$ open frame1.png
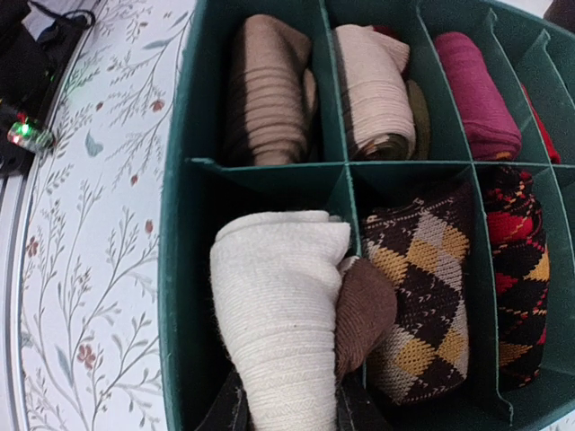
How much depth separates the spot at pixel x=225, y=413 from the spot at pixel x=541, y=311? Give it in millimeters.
approximately 37 millimeters
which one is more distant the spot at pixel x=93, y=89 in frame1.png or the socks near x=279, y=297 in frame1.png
the spot at pixel x=93, y=89 in frame1.png
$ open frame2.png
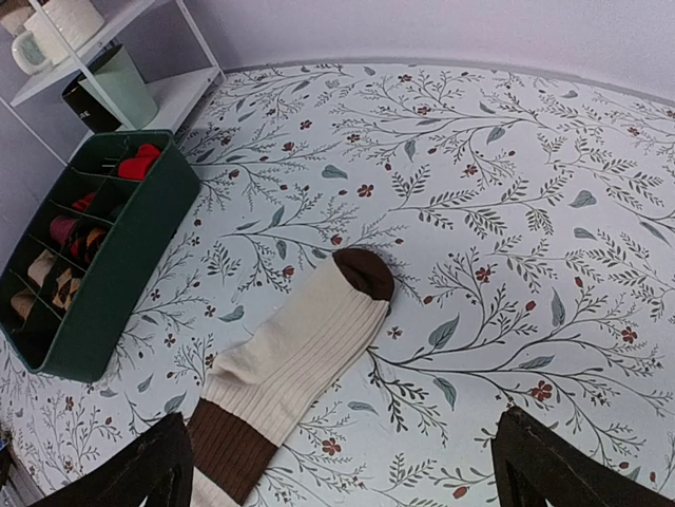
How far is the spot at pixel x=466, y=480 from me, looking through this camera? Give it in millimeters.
approximately 207 millimeters
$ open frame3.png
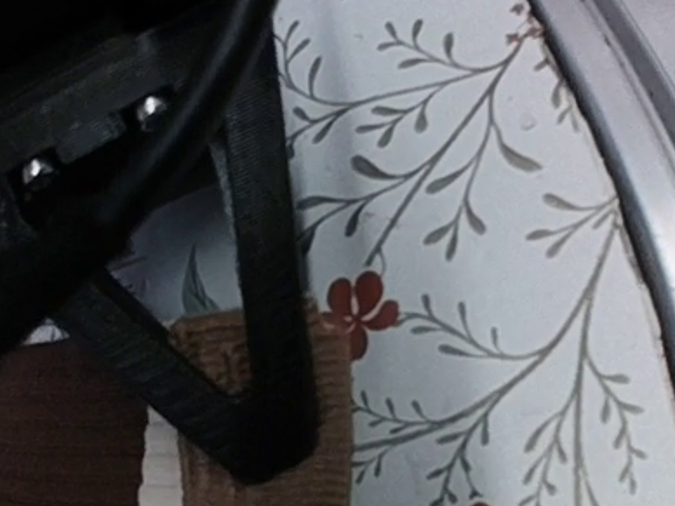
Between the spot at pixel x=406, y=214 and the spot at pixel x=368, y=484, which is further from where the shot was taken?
the spot at pixel x=406, y=214
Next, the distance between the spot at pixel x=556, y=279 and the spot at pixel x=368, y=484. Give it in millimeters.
approximately 52 millimeters
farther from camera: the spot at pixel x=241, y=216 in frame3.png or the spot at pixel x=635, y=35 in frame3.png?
the spot at pixel x=635, y=35 in frame3.png
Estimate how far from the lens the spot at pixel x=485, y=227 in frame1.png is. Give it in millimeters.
approximately 111 millimeters
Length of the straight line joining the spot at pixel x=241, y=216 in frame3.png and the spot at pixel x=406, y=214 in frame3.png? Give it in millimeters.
approximately 45 millimeters
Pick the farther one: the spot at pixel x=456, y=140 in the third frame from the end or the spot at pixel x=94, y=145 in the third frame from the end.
the spot at pixel x=94, y=145 in the third frame from the end
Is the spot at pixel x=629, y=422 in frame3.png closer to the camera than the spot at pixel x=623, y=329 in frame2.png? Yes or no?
yes
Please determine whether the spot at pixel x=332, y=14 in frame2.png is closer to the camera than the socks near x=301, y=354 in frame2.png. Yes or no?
no
